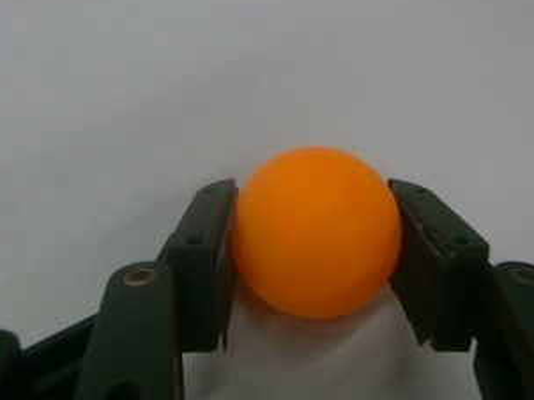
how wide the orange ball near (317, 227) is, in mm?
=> My estimate is 33 millimeters.
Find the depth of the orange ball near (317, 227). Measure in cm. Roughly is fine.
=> Looks like 7 centimeters.
